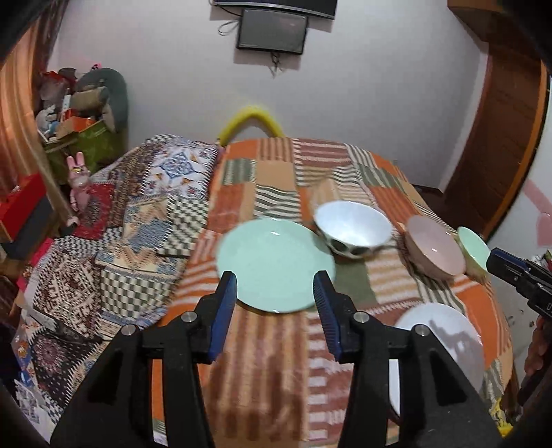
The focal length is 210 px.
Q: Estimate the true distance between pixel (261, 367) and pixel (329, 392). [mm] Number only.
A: 87
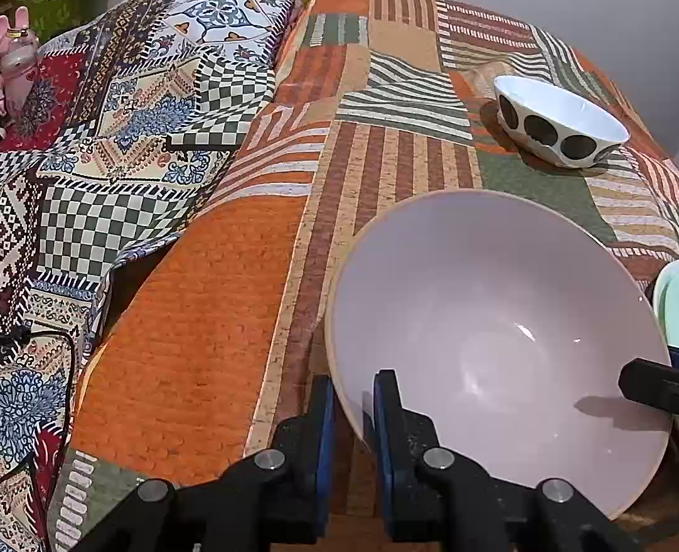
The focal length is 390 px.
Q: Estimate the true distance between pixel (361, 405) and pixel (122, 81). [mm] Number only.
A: 578
